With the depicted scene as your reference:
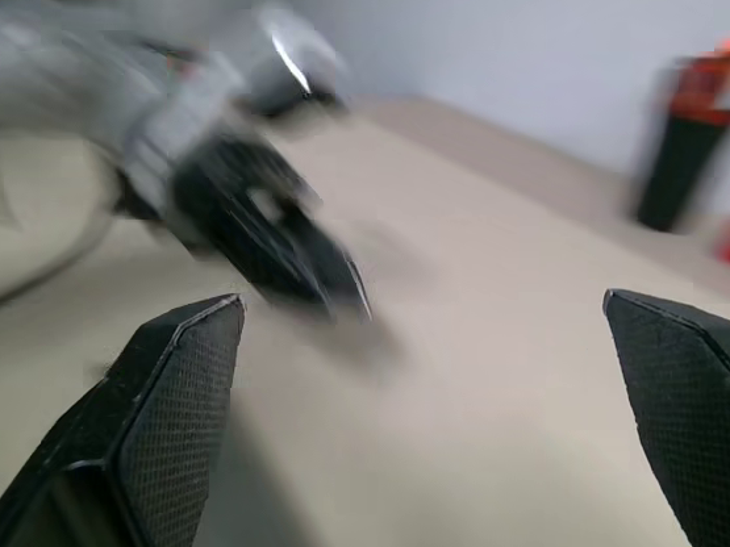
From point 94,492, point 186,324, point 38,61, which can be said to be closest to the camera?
point 94,492

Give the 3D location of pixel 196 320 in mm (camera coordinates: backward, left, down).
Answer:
(-83, 26, 7)

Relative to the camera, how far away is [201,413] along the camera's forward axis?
0.080 metres

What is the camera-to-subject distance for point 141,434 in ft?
0.205

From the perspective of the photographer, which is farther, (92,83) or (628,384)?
(92,83)

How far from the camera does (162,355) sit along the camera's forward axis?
7.1cm

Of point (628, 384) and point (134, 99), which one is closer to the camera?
point (628, 384)

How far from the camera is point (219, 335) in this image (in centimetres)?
9.0

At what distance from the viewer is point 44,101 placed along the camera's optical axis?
26.4cm

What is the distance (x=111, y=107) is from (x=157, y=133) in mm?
36

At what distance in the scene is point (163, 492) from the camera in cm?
6.6

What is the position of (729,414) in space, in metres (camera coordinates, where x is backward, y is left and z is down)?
(-0.066, -0.047, 0.018)

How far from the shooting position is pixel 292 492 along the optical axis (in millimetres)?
243

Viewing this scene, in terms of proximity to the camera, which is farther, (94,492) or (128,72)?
(128,72)

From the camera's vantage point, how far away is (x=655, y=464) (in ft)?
0.268

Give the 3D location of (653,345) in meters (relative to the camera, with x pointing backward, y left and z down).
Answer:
(-0.084, -0.047, 0.012)

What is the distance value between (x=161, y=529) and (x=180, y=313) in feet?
0.106

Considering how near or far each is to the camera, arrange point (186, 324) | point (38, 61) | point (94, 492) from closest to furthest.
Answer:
point (94, 492), point (186, 324), point (38, 61)

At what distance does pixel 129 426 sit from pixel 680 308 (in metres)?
0.081

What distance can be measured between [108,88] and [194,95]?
49mm

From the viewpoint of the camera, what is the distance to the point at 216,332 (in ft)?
0.294
